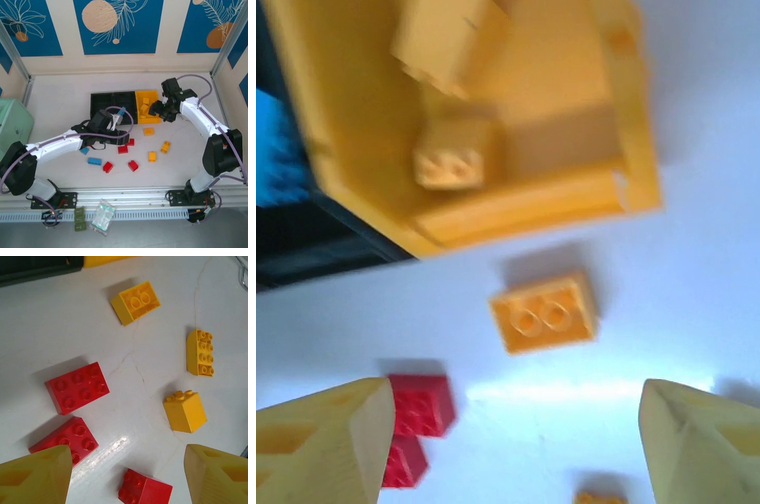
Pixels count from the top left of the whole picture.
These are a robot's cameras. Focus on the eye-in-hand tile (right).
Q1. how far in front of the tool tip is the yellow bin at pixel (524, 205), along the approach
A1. 97 mm.

